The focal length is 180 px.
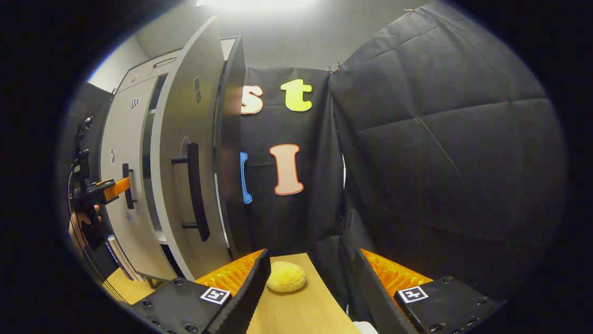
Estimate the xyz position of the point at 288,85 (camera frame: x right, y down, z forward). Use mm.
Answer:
(-42, -391, 644)

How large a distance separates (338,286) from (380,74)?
2.917 ft

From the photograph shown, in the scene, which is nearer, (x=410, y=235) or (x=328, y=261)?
(x=410, y=235)

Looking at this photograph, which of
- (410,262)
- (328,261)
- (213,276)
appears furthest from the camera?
(328,261)

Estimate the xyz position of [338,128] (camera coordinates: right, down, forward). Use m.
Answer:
(0.148, -0.160, 0.588)

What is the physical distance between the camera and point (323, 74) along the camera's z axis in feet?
2.21

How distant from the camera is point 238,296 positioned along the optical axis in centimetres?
5.9

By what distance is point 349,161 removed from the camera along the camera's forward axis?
54.7cm

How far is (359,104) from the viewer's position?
0.47 m

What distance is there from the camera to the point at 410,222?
0.32 metres

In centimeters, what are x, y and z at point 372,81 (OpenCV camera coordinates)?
(21.2, -29.1, 40.7)

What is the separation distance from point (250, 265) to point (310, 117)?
2.054 feet

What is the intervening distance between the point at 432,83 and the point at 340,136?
37.6 cm

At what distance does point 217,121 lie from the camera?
0.761 feet

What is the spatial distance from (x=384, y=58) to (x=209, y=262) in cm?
63.2

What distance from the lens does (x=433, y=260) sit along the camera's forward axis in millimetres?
241

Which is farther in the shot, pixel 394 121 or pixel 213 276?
pixel 394 121

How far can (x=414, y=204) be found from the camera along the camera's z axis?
31.7 cm

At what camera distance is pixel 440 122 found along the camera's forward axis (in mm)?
237

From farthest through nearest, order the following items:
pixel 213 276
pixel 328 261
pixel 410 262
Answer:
1. pixel 328 261
2. pixel 410 262
3. pixel 213 276

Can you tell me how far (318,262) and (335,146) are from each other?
0.54 meters

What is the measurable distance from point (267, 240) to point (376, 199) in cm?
42.5

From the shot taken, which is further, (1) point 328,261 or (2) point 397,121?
(1) point 328,261
